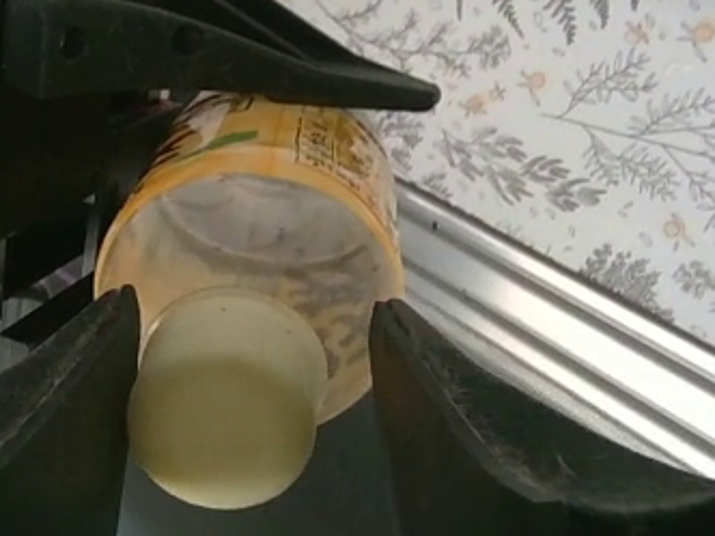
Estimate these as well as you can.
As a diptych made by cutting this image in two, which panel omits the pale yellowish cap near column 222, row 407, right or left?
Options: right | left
right
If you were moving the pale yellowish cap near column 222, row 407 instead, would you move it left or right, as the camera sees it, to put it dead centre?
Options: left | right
right
